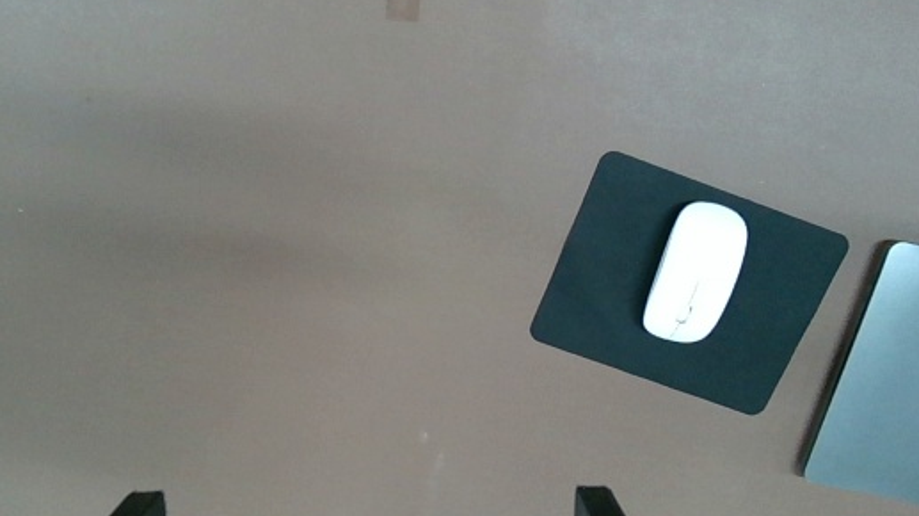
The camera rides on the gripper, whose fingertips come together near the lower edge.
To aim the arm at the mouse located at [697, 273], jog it 8.7 inches right and 0.3 inches up.
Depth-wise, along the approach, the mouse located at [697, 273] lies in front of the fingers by 14.1 inches.
